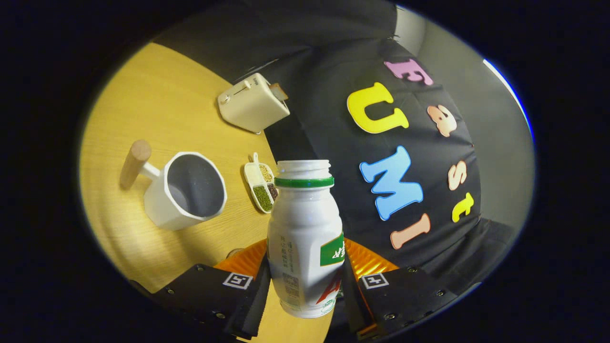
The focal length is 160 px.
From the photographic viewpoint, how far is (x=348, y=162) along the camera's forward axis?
725mm

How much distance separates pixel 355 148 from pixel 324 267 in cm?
70.1

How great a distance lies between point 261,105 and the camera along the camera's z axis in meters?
0.393

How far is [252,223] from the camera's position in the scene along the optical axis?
1.029 ft

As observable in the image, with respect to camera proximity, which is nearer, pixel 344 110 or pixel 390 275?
pixel 390 275

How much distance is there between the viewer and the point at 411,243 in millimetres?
699

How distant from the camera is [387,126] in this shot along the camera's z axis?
27.00 inches

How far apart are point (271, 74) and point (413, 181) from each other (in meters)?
1.080

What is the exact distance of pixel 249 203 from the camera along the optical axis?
354 millimetres

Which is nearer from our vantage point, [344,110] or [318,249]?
[318,249]

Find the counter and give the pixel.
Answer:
[143, 95]

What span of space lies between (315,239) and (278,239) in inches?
0.96

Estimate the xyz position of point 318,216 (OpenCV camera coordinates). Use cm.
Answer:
(0.6, 2.7, 9.1)

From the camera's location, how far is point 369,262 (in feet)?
0.295

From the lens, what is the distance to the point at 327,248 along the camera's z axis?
90 mm

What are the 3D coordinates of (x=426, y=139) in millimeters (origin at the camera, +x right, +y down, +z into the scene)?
(648, -239, 657)

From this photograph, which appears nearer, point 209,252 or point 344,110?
point 209,252

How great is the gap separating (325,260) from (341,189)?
0.665m
